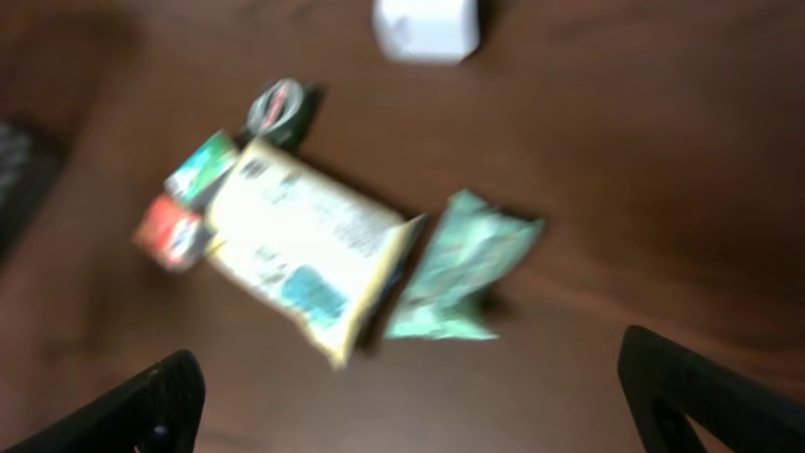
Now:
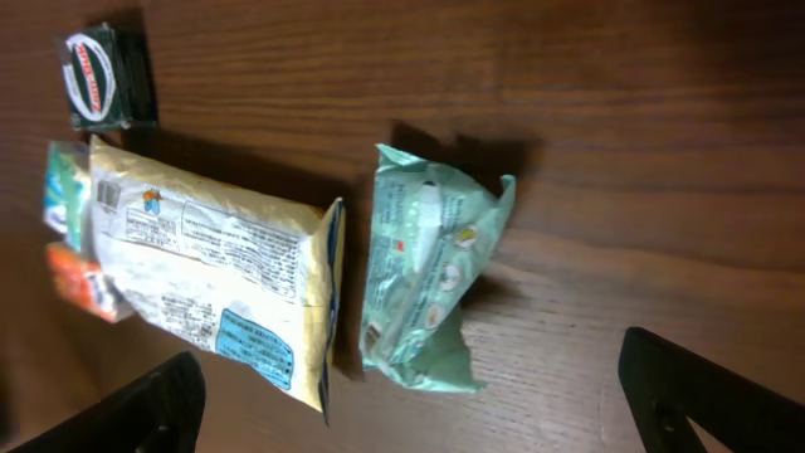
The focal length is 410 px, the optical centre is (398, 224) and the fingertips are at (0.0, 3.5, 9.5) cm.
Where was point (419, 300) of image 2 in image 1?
[465, 273]
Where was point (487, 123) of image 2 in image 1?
[526, 203]
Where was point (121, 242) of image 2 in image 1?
[244, 201]
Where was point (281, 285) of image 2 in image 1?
[365, 250]
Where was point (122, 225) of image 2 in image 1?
[254, 190]
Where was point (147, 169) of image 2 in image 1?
[294, 163]
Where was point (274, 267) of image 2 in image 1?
[364, 239]
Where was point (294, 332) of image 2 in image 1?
[360, 285]
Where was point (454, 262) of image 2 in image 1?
[498, 253]
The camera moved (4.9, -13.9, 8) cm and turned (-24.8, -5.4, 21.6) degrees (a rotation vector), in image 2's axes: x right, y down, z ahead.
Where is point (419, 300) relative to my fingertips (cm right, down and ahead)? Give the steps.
Match in image 1: (465, 273)
Lens distortion: small
Corrected for the turn = (465, 273) rotated by (24.8, 5.4, -21.6) degrees = (489, 55)
Disparity in y = 55 − 300 = -245 px
Pixels from centre = 55 − 224 = -169 px
Depth = (focal length × move down − pixels from centre × move ahead) ÷ disparity = (410 × (-13.9) − (-169) × 8) ÷ (-245) = (-5699 − (-1352)) ÷ (-245) = -4347 ÷ (-245) = 17.7 cm
Right of the camera = (x − centre x) × depth ÷ focal length = (419 − 398) × 17.7 ÷ 410 = 0.9 cm
Down from the camera = (y − centre y) × depth ÷ focal length = (300 − 224) × 17.7 ÷ 410 = 3.3 cm
Offset = (right, down, depth) − fingertips = (0.9, 3.3, 17.7) − (0.0, 3.5, 9.5) = (0.9, -0.2, 8.2) cm
Is that point where the fingertips would close? no
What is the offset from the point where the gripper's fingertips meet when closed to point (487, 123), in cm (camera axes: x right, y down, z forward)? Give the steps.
Match in image 1: (526, 203)
Lens distortion: small
Corrected for the turn = (526, 203) rotated by (24.8, 5.4, -21.6) degrees = (536, -59)
Disparity in y = -59 − 123 = -182 px
Pixels from centre = -59 − 224 = -283 px
Depth = (focal length × move down − pixels from centre × move ahead) ÷ disparity = (410 × (-13.9) − (-283) × 8) ÷ (-182) = (-5699 − (-2264)) ÷ (-182) = -3435 ÷ (-182) = 18.9 cm
Right of the camera = (x − centre x) × depth ÷ focal length = (487 − 398) × 18.9 ÷ 410 = 4.1 cm
Down from the camera = (y − centre y) × depth ÷ focal length = (123 − 224) × 18.9 ÷ 410 = -4.7 cm
Offset = (right, down, depth) − fingertips = (4.1, -4.7, 18.9) − (0.0, 3.5, 9.5) = (4.1, -8.2, 9.4) cm
Is that point where the fingertips would close? no
